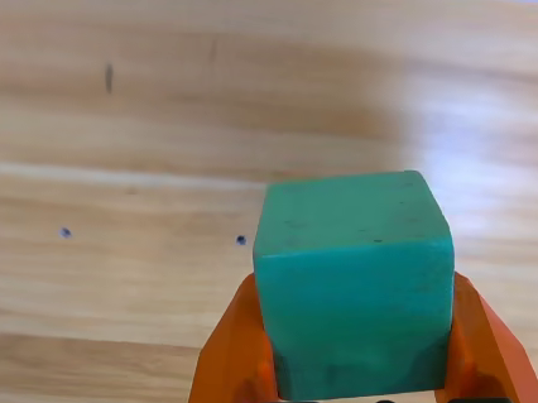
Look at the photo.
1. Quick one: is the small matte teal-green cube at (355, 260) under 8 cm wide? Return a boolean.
true
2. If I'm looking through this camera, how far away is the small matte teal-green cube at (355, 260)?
around 107 mm
